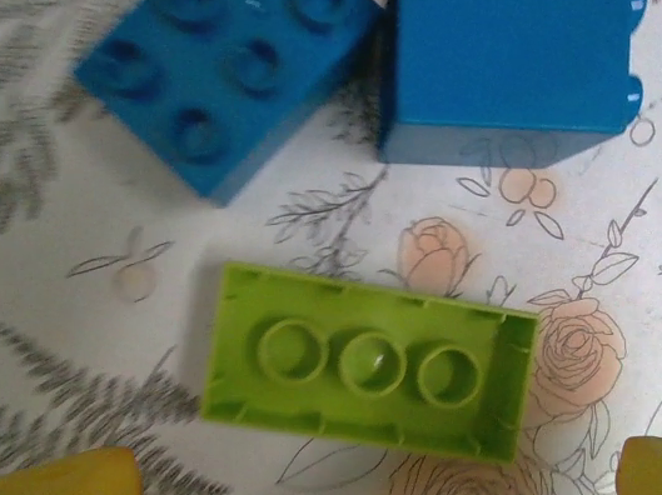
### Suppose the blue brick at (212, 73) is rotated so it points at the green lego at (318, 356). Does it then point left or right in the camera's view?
right

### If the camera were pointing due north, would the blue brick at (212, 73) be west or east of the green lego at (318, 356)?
west

